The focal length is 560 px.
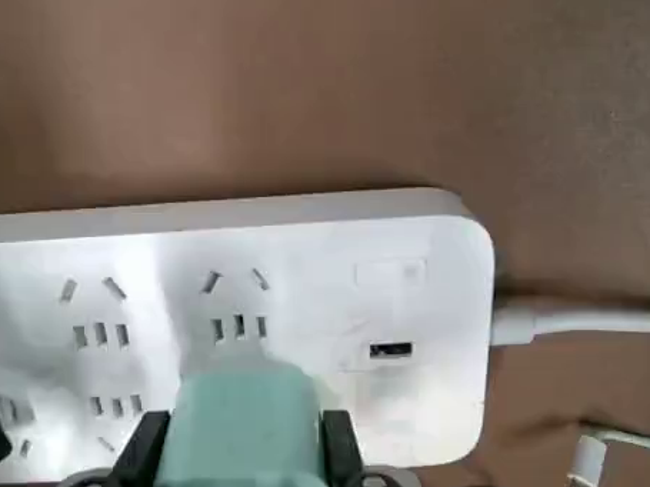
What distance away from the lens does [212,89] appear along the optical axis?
161 mm

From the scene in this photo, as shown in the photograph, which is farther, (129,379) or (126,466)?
(129,379)

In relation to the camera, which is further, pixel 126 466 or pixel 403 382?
pixel 403 382

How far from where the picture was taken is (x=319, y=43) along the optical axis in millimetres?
159

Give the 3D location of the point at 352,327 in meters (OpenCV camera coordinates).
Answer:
(0.008, 0.024, 0.162)

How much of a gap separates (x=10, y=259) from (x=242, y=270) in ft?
0.212

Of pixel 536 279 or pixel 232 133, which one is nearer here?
pixel 232 133

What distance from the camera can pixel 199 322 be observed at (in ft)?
0.517

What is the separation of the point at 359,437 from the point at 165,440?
6.5 centimetres

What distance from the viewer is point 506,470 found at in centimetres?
22.4

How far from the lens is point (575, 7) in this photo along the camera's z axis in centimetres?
16.2

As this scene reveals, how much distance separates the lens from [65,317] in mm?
154

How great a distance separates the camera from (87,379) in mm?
162

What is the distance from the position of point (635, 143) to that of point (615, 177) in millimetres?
12

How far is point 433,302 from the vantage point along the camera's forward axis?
0.161m

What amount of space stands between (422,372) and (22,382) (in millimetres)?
121

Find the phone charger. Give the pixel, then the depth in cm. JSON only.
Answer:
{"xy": [239, 463], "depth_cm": 12.5}

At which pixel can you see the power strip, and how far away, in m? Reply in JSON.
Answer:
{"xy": [179, 307], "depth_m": 0.156}

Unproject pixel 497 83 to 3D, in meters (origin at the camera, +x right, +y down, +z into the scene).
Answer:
(0.051, -0.047, 0.168)
